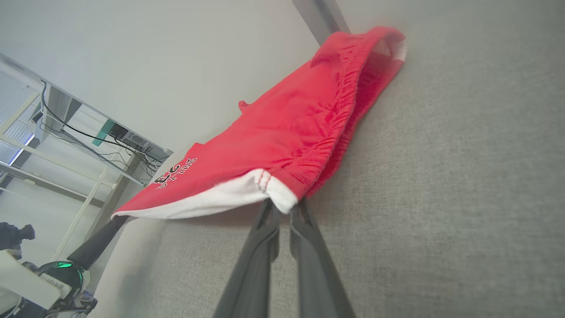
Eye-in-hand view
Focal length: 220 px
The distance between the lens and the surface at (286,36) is 50.2 cm.
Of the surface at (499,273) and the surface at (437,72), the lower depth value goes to the surface at (499,273).
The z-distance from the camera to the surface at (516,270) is 8.7 cm.
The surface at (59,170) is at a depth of 165.4 cm.
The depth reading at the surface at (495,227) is 9.9 cm.
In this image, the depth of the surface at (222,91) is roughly 70.7 cm.
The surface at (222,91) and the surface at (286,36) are 29.4 cm apart.
